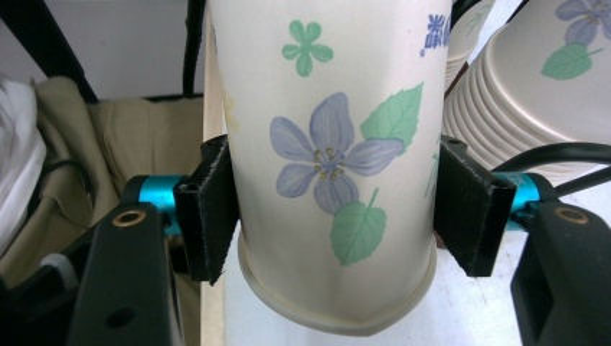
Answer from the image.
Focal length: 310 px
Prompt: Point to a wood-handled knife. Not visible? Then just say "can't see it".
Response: can't see it

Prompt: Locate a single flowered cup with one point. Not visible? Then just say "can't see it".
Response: [332, 157]

